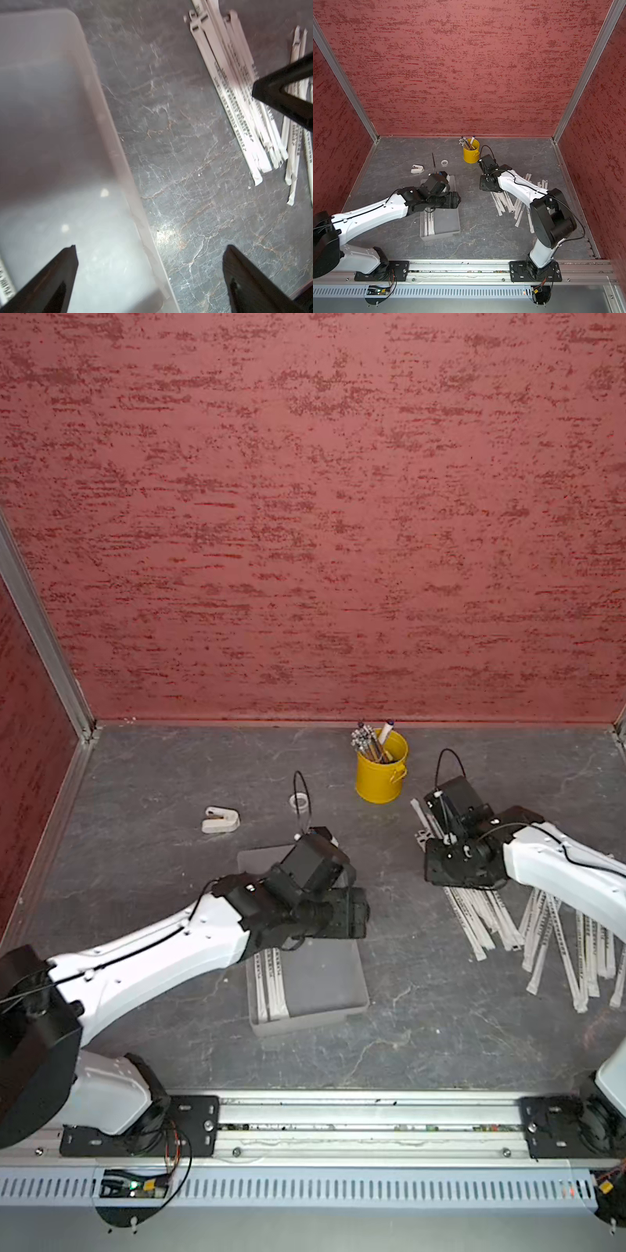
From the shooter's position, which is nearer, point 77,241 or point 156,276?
point 77,241

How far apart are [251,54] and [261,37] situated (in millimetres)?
43

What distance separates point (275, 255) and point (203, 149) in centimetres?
21.2

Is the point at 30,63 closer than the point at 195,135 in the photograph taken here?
Yes

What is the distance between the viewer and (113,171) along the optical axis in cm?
19.2

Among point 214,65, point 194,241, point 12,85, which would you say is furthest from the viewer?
point 214,65

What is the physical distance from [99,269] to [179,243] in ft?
0.328

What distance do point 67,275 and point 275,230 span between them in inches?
12.89

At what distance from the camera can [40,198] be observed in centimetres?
16.1

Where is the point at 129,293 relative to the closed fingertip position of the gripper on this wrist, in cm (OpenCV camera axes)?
(-2.6, 9.0, 9.5)

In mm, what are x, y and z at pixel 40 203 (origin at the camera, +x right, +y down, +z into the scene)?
(-110, 42, 161)

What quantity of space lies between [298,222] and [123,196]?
0.326 meters

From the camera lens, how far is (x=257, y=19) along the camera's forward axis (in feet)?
1.007

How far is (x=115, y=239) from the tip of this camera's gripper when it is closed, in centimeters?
10.6

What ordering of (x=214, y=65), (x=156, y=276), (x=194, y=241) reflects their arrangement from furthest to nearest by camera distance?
(x=214, y=65)
(x=194, y=241)
(x=156, y=276)

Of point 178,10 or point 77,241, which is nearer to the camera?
point 77,241

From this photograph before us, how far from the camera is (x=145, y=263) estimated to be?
200 mm

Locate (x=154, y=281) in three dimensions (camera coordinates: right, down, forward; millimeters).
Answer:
(-3, 135, 204)

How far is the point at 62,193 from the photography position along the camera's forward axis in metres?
0.169

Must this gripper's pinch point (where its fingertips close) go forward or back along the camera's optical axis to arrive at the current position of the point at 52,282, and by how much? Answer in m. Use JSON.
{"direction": "back", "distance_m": 0.025}

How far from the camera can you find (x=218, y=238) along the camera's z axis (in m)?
0.250

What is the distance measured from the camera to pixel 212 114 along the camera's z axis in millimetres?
258

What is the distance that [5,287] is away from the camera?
147 millimetres

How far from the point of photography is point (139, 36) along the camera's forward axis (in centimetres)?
21.6

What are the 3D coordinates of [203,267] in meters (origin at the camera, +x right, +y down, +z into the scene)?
(0.062, 0.137, 0.237)

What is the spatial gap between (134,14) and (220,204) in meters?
0.260

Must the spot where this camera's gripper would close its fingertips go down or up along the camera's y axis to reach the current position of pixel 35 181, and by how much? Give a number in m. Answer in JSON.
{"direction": "up", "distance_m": 0.028}
